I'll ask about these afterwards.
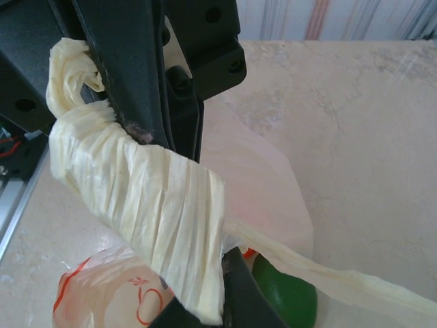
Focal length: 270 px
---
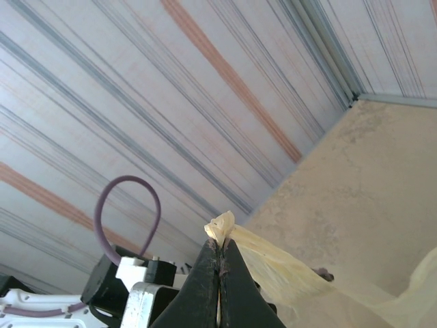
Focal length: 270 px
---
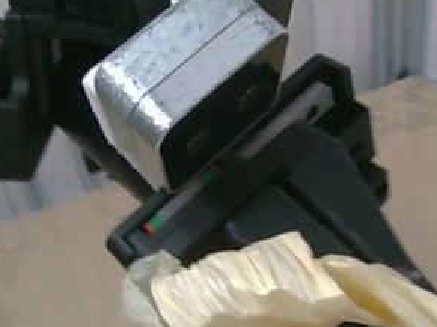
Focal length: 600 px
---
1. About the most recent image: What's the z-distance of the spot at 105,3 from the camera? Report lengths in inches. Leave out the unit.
8.7
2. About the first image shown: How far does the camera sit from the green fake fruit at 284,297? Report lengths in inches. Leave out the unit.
9.8
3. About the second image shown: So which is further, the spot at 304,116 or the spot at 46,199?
spot at 304,116
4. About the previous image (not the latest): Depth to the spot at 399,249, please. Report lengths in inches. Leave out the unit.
17.9
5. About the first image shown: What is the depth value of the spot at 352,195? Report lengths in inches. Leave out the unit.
14.4
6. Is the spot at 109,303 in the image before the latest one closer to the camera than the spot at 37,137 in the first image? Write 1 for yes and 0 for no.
1
